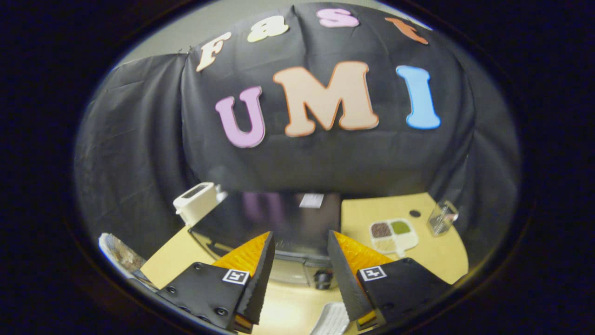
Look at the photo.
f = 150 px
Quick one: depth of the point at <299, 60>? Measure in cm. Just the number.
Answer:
42.6
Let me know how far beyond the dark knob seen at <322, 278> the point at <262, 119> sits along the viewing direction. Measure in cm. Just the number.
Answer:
40.8
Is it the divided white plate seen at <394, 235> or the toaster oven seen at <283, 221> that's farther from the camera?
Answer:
divided white plate
